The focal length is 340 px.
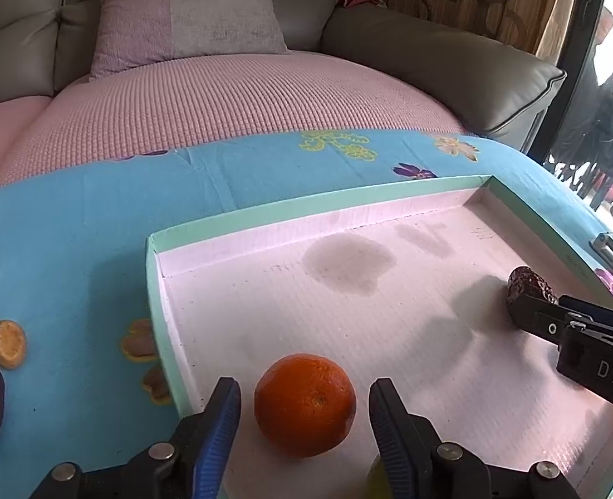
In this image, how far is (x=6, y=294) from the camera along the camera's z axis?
0.15 meters

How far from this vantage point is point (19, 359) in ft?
0.40

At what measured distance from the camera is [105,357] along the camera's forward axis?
0.14 m

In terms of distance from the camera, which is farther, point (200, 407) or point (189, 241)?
point (189, 241)

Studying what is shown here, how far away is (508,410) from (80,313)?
0.24 metres

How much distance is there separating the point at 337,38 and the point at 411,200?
758 millimetres

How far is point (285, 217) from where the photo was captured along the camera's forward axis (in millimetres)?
200

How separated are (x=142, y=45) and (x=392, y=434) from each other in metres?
0.70

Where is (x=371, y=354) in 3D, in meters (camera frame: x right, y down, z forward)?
(0.032, 0.051, 0.160)

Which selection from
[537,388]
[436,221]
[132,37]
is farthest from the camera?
[132,37]

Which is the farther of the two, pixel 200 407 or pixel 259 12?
pixel 259 12

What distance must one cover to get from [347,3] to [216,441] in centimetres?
110.8

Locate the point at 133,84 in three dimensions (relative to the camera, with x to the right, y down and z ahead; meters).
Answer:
(-0.263, -0.266, 0.439)

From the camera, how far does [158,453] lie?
68 mm

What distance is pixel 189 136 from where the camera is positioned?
33.8cm

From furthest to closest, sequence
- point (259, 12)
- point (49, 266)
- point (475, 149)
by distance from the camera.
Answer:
point (259, 12) > point (475, 149) > point (49, 266)

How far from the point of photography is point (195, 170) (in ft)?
0.87

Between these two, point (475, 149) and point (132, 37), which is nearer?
point (475, 149)

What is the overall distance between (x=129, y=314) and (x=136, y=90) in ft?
1.33

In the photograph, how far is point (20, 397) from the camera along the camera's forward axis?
0.11m

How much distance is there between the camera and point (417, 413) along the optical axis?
138mm

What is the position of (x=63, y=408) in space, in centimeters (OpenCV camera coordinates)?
(-11.3, 6.9, 11.5)

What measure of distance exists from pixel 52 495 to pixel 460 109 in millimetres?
678
